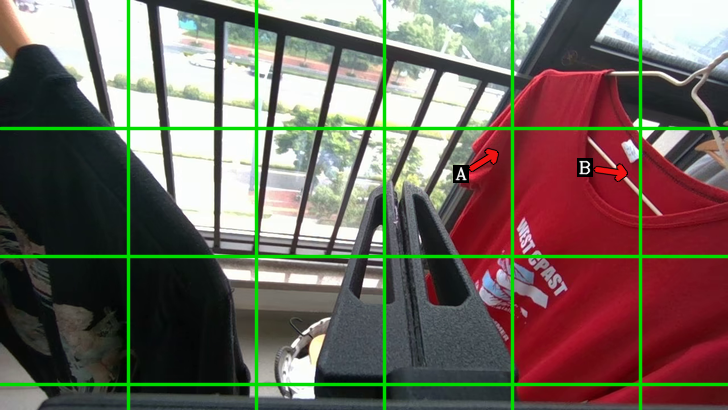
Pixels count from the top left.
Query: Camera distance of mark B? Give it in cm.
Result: Approximately 43.2 centimetres
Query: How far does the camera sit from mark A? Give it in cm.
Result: Approximately 57.0 centimetres
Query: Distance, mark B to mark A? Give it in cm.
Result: Approximately 17.8 centimetres
